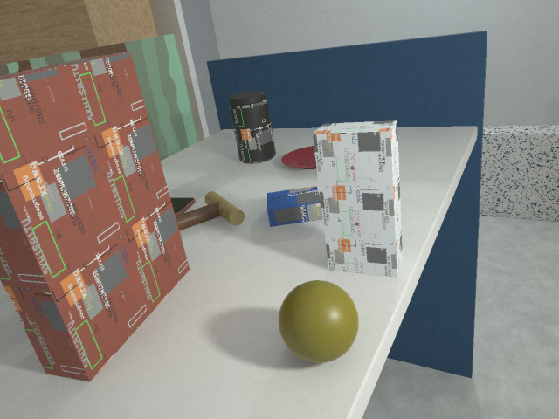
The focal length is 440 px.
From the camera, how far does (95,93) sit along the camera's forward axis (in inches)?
16.86

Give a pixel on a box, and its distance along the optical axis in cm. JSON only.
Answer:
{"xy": [360, 195], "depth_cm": 47.8}

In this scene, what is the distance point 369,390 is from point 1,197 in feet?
1.14

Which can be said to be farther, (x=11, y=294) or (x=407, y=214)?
(x=407, y=214)

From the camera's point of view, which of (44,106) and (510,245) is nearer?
(44,106)

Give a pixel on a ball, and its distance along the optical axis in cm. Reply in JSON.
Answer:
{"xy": [318, 321], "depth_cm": 36.5}

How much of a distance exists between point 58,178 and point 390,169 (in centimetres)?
31.6

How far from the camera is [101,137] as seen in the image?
1.431 feet

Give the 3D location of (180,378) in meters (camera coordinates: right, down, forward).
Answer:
(-0.093, 0.158, 0.411)

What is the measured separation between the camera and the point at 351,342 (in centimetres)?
38.1

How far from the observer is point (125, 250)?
470mm

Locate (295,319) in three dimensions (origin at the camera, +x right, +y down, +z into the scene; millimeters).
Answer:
(14, 93, 373)

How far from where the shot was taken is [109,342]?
44.8 cm

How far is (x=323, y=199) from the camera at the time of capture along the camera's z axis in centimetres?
49.9

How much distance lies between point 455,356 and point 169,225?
1.06m

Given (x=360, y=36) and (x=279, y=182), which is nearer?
(x=279, y=182)

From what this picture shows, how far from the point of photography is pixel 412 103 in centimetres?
102.4

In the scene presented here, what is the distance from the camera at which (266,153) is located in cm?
95.9

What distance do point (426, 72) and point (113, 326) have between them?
0.84 m
